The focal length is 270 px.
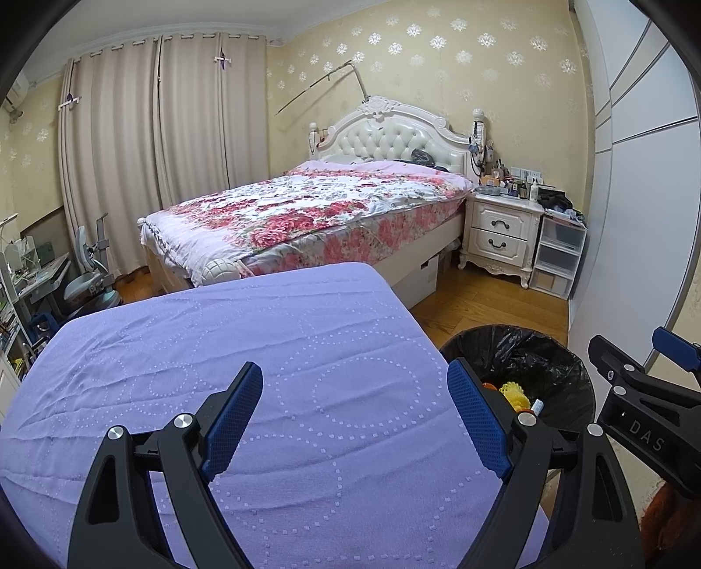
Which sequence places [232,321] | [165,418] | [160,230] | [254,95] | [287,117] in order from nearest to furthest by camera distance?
[165,418] < [232,321] < [160,230] < [254,95] < [287,117]

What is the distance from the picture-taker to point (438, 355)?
28.0cm

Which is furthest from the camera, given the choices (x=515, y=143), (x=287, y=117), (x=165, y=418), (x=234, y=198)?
(x=287, y=117)

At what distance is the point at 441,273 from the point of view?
175.2 centimetres

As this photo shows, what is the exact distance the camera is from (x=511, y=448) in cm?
5.9

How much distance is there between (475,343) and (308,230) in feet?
1.80

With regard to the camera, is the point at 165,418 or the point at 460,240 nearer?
the point at 165,418

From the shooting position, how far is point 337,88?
222.3 cm

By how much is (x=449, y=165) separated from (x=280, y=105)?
232.0cm

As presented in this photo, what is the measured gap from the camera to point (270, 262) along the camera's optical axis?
0.66 m

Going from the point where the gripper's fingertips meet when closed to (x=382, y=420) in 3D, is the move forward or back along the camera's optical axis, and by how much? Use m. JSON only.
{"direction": "forward", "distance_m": 0.084}

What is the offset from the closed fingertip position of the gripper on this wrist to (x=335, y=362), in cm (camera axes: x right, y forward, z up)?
(-2.0, 15.1, -3.9)

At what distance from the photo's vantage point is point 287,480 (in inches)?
6.56

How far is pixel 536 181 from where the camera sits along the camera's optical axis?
1.54 metres

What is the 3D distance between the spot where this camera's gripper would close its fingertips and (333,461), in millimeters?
112

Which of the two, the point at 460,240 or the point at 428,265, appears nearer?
the point at 428,265

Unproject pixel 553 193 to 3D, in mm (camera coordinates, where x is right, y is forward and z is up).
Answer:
(1313, 1328, 664)

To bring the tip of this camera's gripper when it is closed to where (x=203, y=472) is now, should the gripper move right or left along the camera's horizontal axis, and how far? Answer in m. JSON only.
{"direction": "left", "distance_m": 0.040}

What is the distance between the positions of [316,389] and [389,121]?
2434mm

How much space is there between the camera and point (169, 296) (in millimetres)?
430

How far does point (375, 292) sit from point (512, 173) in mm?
1932

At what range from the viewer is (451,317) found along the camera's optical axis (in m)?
1.37

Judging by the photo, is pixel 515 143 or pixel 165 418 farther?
pixel 515 143

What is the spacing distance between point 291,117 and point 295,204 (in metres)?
2.61

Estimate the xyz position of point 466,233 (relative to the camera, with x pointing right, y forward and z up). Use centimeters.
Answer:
(77.1, 171.3, 41.4)

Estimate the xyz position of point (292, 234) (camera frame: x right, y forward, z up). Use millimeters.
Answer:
(-175, 726, 166)

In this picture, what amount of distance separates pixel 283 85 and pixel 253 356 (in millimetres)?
3664
